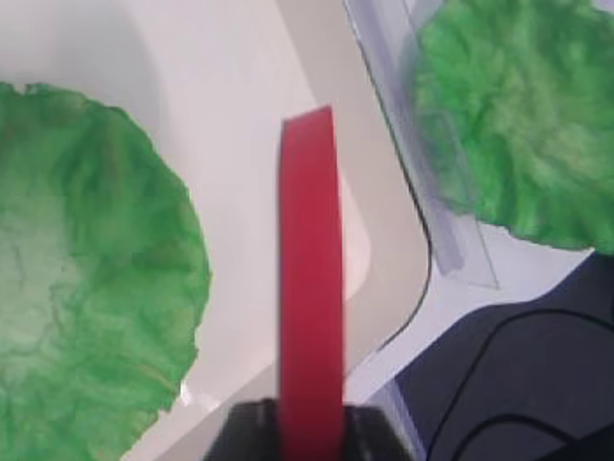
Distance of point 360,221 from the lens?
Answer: 13.3 in
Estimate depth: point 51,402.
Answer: 9.9 in
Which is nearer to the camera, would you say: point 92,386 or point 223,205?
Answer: point 92,386
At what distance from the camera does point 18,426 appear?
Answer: 9.7 in
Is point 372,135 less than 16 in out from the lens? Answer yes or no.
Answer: yes
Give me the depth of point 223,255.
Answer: 12.0 in
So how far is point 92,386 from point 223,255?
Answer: 2.7 in
